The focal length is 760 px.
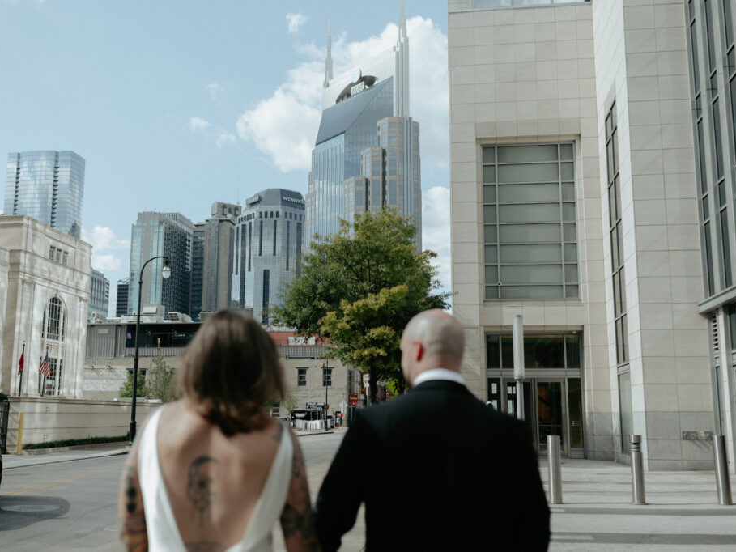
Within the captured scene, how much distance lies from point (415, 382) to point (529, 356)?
85.6ft

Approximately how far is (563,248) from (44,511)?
21186 millimetres

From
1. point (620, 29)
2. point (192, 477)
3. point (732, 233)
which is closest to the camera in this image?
point (192, 477)

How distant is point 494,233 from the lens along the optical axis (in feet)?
95.8

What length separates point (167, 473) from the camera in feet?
7.79

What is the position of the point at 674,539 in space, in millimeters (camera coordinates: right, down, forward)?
(3924, 3371, 9776)

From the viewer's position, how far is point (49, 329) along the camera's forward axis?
200 feet

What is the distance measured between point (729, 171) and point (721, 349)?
16.0 feet

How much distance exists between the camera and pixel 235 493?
2369mm

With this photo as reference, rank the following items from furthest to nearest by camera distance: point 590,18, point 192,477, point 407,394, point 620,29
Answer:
point 590,18 > point 620,29 > point 407,394 > point 192,477

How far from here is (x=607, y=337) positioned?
2739 centimetres

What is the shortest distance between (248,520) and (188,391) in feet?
1.47

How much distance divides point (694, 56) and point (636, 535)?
17537 millimetres

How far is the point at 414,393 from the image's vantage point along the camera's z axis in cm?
288

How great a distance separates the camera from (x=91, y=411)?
115 feet

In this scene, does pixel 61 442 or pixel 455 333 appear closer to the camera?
pixel 455 333

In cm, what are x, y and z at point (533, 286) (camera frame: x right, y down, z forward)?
(622, 38, 2859)

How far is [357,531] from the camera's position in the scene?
10796 millimetres

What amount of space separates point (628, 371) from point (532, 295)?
5052 mm

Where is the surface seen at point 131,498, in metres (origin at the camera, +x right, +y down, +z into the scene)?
(-0.77, 0.73, 2.48)

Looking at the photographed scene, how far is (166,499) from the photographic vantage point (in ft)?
7.79

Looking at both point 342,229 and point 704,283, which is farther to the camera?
point 342,229

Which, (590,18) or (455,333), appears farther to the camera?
(590,18)
